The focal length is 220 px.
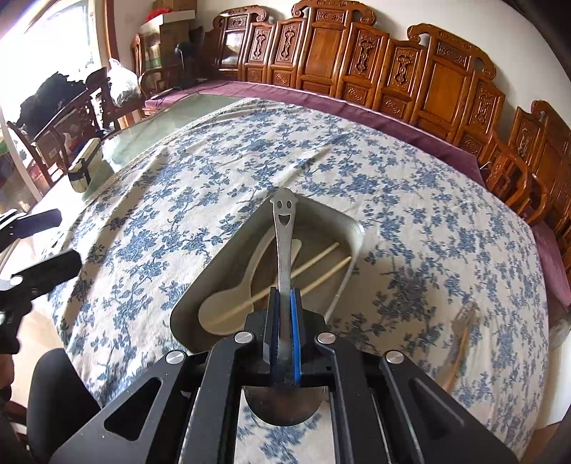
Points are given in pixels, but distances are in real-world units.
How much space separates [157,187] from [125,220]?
87 millimetres

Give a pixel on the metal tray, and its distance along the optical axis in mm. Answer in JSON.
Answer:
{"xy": [353, 228], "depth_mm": 245}

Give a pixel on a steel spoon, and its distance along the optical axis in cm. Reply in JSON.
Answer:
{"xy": [284, 250], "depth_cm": 13.9}

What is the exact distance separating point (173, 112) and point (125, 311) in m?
0.69

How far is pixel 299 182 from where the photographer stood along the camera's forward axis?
0.36 metres

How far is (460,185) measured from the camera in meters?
0.41

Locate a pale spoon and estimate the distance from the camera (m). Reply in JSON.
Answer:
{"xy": [228, 307], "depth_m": 0.212}

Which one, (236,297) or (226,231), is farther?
(226,231)

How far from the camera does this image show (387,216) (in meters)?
0.32

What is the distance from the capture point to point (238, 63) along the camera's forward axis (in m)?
1.17

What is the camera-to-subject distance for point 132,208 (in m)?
0.32

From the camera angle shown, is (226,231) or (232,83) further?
(232,83)

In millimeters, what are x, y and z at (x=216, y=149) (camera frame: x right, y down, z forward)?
(-144, -194, 424)

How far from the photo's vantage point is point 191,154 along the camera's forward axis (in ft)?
1.36

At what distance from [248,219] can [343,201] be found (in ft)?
0.56

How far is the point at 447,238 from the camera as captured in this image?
0.30 metres

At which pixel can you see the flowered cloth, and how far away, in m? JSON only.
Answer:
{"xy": [178, 199], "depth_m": 0.331}

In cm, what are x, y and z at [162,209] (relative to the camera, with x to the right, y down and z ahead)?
(-19.9, -5.2, 31.8)

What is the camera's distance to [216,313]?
20.4cm

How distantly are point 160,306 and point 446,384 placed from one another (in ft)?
1.19

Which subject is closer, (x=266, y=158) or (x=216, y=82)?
(x=266, y=158)
